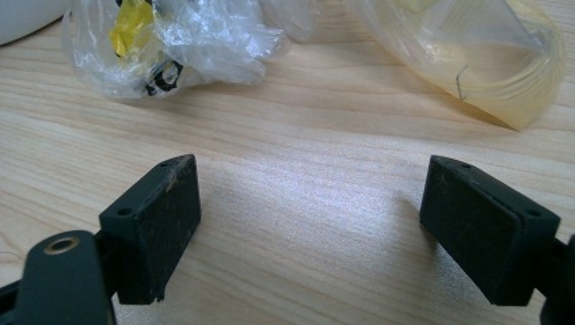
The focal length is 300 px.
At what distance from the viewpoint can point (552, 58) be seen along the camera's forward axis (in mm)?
107

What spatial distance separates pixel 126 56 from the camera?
109 mm

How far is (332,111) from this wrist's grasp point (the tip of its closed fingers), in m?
0.032

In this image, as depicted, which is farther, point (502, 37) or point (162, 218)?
point (502, 37)

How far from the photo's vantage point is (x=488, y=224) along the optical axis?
6.5cm

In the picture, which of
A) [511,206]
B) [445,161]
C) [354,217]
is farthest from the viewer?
[354,217]

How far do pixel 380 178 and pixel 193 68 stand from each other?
8.1cm

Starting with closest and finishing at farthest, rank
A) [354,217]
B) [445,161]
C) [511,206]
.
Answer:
[511,206], [445,161], [354,217]

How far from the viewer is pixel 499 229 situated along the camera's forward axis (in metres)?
0.063

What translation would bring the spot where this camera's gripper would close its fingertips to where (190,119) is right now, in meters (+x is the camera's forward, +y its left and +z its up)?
(0.009, 0.049, 0.024)

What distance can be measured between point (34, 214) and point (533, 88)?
0.186 metres

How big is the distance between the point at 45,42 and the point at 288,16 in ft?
0.389

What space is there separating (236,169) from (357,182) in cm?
4.5

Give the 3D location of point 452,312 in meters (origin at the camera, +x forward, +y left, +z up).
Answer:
(0.088, -0.050, -0.045)

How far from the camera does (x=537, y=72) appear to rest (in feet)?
0.348

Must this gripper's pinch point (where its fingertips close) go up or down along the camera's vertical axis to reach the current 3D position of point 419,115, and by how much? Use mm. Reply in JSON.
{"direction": "up", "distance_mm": 26}

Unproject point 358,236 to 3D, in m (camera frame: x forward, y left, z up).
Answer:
(0.099, -0.024, -0.025)

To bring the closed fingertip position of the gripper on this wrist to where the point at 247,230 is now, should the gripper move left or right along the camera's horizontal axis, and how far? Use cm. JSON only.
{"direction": "left", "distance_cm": 2.2}

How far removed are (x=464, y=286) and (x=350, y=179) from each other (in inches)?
1.92

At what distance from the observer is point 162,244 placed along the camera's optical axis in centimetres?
6.8

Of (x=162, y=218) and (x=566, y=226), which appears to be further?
(x=566, y=226)

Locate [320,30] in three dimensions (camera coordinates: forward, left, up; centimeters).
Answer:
(14.7, -1.7, 6.6)

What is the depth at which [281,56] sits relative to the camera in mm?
132

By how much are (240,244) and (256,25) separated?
8.4cm

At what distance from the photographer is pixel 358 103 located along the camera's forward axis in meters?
0.126

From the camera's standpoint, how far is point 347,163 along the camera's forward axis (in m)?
0.112
